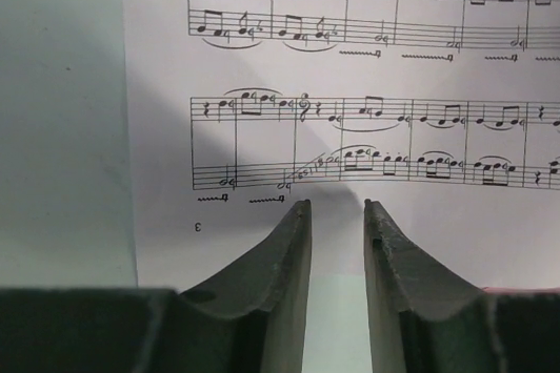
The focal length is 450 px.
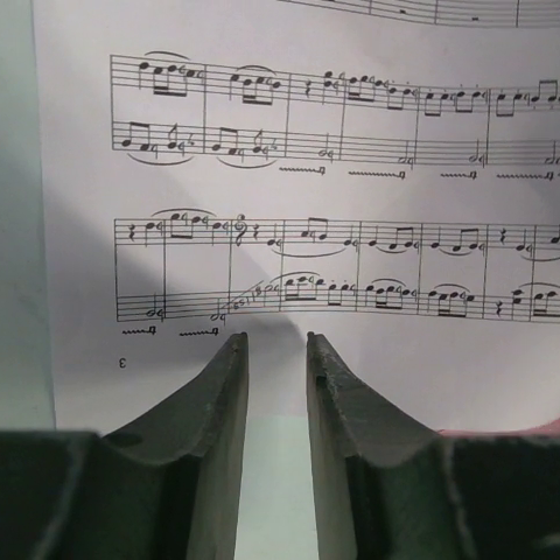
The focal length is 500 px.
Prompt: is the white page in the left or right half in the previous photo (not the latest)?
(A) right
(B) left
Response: (A)

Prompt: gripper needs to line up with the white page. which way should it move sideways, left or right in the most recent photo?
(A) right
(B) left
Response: (A)

